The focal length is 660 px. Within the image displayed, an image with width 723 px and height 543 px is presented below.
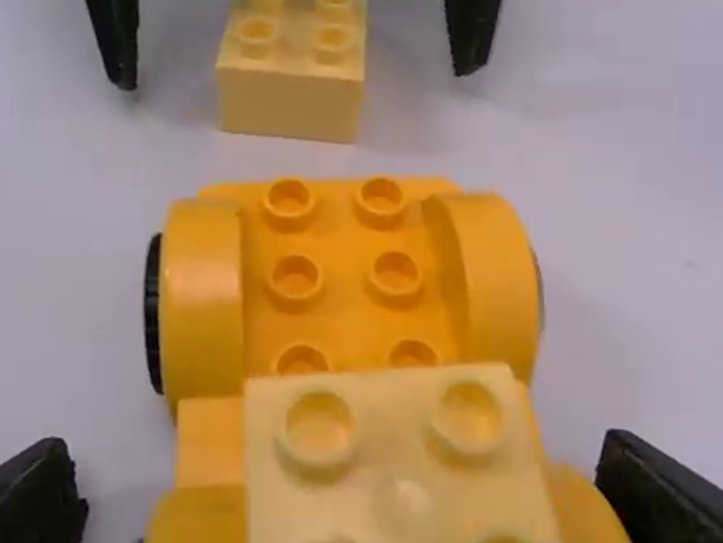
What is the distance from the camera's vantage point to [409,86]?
0.171 m

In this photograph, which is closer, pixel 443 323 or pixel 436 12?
pixel 443 323

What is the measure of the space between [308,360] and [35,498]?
40 mm

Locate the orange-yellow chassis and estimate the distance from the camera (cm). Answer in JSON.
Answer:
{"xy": [349, 264], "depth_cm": 10.9}

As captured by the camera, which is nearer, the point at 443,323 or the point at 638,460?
the point at 638,460

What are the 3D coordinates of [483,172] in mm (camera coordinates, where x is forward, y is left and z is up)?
(155, -29, 23)

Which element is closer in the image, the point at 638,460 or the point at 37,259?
the point at 638,460

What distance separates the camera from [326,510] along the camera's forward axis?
0.067 meters

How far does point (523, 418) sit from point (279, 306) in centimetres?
4.2

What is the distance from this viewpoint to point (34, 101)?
0.154 m

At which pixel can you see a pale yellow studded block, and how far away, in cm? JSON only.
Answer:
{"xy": [403, 493], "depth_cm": 6.9}

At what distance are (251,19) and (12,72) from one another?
0.215 feet

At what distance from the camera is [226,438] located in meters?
0.089

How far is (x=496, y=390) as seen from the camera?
3.01 inches

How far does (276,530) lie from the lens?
0.217ft

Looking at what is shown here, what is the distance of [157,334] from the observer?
9.6 centimetres

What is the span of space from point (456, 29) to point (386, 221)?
64 mm

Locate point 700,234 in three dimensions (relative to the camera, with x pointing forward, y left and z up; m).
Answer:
(0.151, -0.077, 0.008)

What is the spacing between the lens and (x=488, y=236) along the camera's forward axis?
10.2cm
